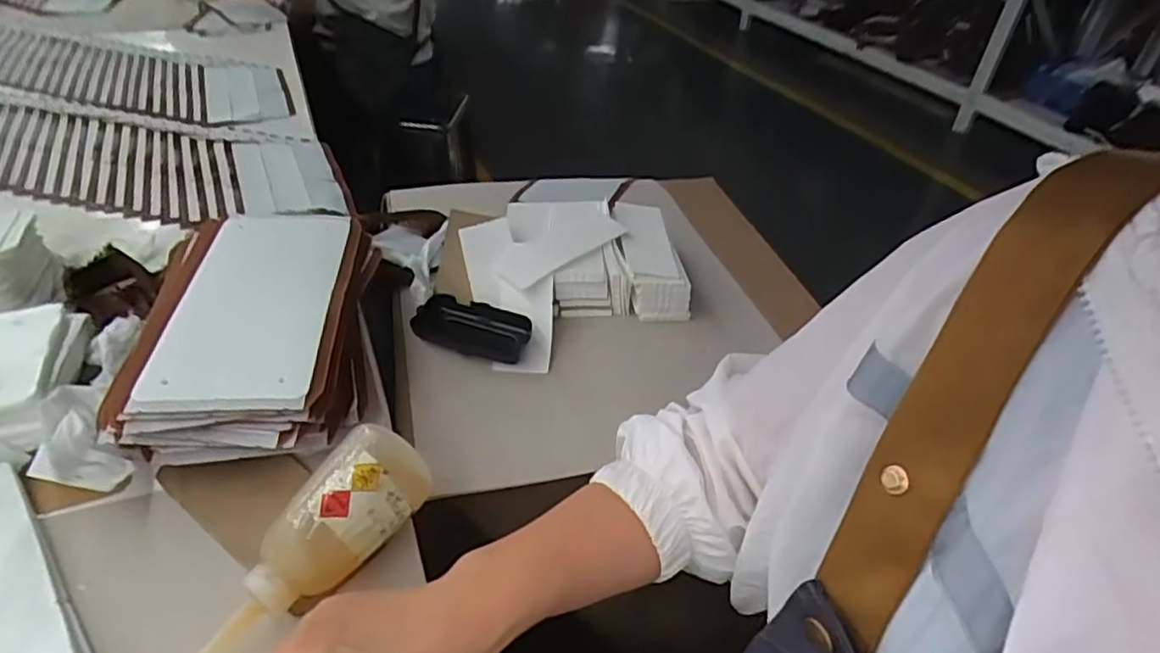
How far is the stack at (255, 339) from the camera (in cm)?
54.2
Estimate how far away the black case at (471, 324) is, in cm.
63.2
